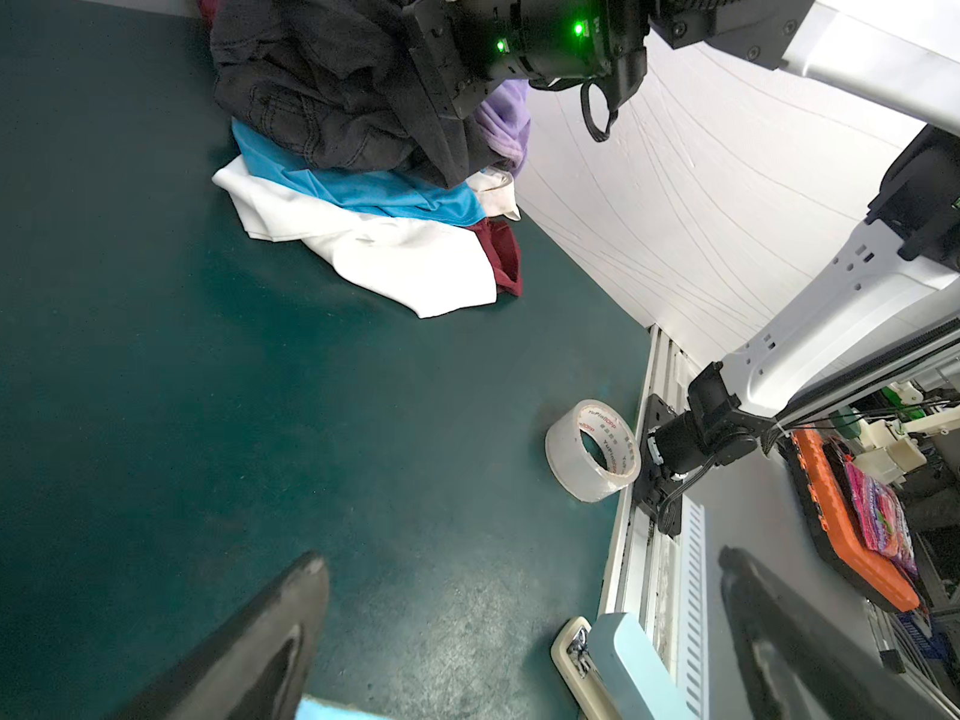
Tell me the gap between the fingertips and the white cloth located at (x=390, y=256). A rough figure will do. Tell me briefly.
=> The white cloth located at (x=390, y=256) sits 37 cm from the gripper's fingertips.
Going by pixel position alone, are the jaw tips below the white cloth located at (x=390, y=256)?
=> Yes.
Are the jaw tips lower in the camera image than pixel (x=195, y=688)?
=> No.
